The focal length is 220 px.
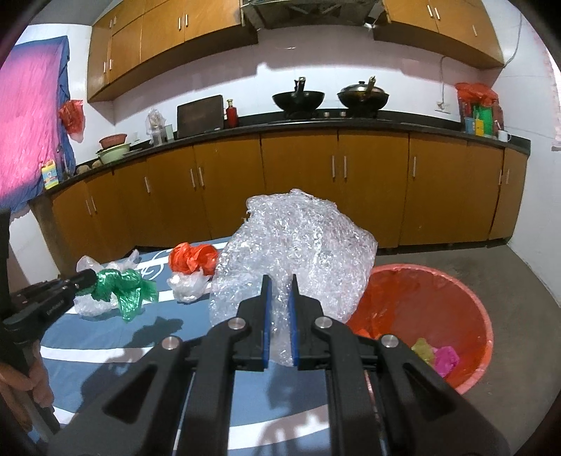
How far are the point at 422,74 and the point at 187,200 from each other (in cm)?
194.5

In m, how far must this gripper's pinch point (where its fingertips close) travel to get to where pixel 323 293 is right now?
0.026

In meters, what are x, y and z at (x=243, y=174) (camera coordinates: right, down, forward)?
(-0.188, -0.282, 1.086)

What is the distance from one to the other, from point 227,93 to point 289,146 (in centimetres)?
87.3

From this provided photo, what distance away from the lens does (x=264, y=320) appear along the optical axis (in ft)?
0.253

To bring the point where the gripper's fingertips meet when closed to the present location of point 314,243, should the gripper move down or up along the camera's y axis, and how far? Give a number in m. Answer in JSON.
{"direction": "up", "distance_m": 0.027}

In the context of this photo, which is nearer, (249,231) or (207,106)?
(249,231)

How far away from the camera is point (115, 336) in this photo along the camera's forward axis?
0.246m

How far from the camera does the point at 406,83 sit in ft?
3.696

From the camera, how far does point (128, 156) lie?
1.124 meters

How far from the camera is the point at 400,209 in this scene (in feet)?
3.402

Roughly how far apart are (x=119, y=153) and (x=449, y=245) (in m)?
2.720

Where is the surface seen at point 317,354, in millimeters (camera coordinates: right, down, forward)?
(13, 42, 63)

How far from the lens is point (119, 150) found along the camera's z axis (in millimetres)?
1433

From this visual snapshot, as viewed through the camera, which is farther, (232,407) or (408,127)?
(408,127)

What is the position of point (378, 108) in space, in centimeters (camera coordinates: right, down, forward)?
(58.6, -71.1, 103.3)

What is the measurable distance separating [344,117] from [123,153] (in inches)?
72.33

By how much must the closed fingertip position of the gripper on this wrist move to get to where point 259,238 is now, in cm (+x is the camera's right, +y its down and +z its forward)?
(-1.4, -3.0, 0.8)

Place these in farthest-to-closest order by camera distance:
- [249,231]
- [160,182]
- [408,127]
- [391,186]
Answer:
[160,182], [391,186], [408,127], [249,231]

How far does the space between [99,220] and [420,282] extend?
169.3 cm

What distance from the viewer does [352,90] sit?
98.4 cm

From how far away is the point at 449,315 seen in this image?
0.289m

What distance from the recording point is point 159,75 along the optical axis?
1327 millimetres

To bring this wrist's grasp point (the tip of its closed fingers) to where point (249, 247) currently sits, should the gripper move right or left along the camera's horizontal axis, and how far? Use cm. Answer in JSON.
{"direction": "left", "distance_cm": 2.0}

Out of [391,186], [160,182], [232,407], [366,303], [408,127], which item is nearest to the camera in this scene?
[232,407]

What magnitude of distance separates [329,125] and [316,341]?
39.95 inches

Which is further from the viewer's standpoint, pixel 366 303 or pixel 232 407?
pixel 366 303
